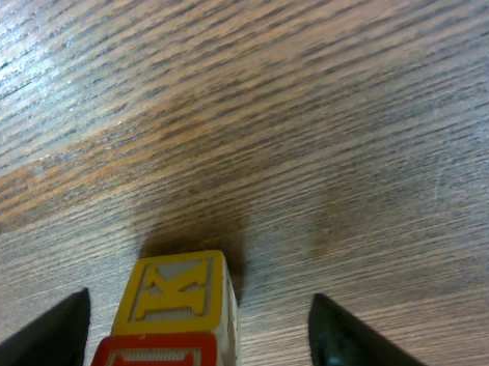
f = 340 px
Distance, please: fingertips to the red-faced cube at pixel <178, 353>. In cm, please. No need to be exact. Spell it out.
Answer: two centimetres
